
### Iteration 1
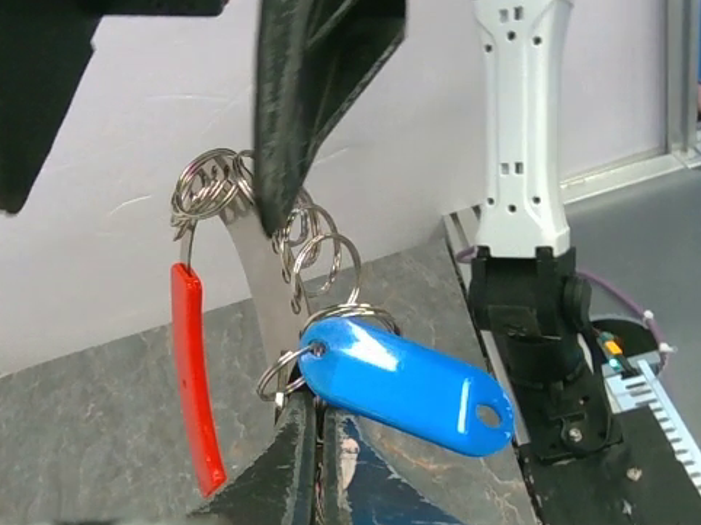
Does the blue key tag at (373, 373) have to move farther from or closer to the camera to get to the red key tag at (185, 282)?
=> farther
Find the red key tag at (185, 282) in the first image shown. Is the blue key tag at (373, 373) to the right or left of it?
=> right

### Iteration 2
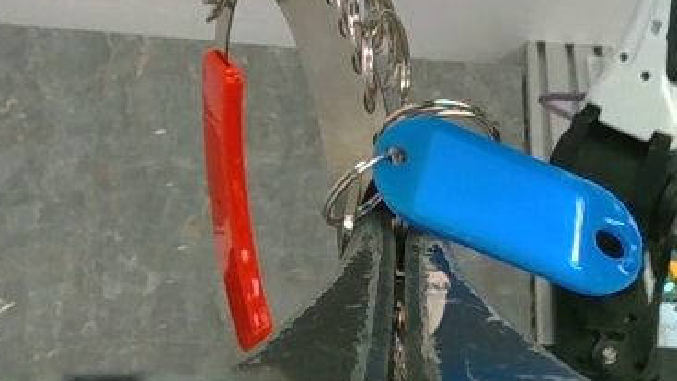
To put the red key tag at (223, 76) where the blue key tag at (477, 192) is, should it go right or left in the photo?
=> right
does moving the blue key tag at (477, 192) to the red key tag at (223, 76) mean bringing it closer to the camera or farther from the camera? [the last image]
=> farther
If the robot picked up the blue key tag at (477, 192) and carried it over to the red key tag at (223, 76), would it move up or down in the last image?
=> up
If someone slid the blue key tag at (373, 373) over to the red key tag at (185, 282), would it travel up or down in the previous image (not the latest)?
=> up
